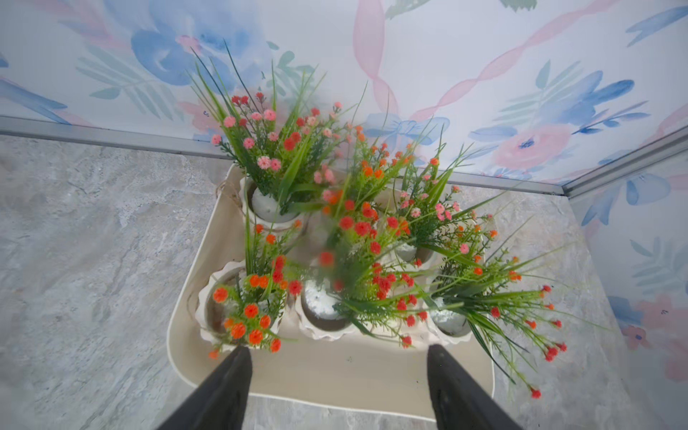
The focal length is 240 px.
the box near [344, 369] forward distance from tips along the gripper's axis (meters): 0.136
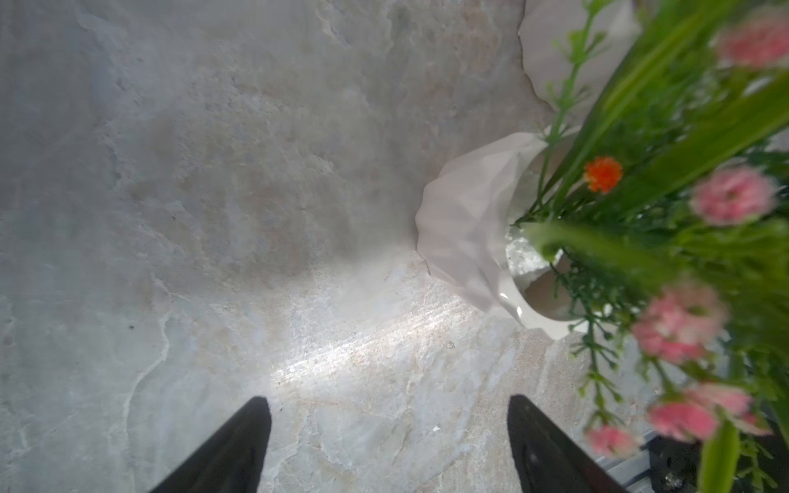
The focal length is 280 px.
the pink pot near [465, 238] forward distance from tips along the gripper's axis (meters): 0.053
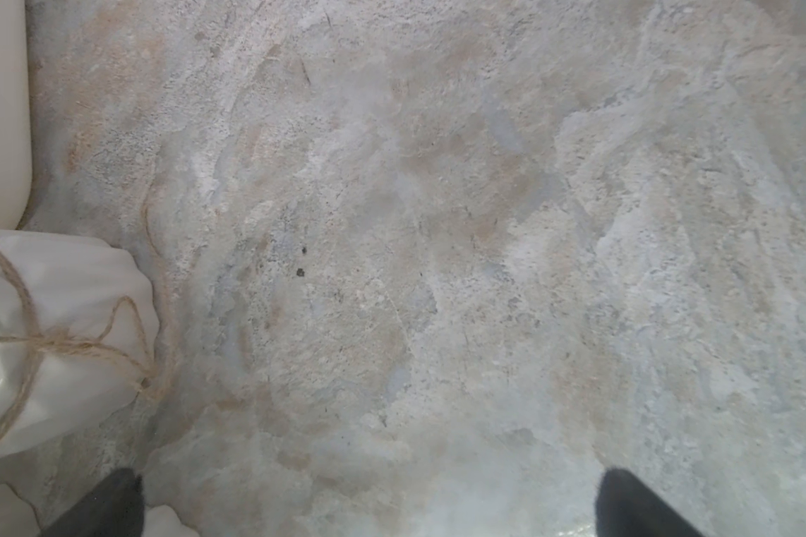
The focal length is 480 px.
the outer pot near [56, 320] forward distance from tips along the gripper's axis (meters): 0.102
